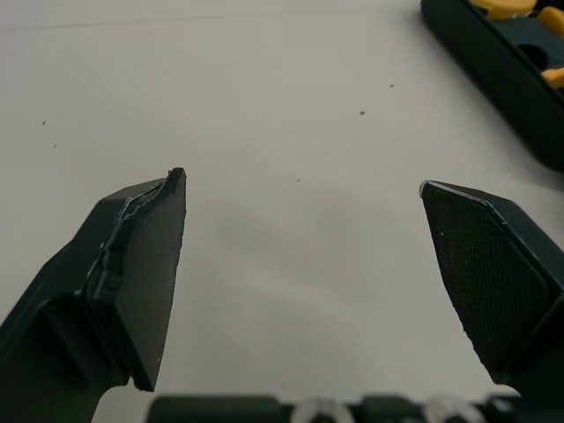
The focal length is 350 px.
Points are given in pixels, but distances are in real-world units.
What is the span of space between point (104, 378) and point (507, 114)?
9.17 inches

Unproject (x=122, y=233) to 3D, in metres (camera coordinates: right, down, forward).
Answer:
(-0.029, 0.004, 0.062)

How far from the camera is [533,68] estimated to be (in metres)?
0.188

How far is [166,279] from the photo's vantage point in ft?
0.255

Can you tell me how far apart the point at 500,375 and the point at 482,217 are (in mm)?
31

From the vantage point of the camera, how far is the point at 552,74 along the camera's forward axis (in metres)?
0.201

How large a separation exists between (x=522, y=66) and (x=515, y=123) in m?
0.032

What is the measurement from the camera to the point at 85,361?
5.8cm

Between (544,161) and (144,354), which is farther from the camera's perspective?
(544,161)

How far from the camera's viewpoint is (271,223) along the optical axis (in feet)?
0.443

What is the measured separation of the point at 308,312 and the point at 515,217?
0.210 ft

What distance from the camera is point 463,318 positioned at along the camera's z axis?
0.078 meters

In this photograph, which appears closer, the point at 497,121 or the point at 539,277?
the point at 539,277

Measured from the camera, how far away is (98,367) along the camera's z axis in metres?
0.060

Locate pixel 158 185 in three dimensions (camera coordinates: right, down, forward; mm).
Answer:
(-30, -6, 83)

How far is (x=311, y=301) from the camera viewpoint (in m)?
0.112

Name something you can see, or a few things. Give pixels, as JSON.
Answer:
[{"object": "case", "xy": [493, 62]}]
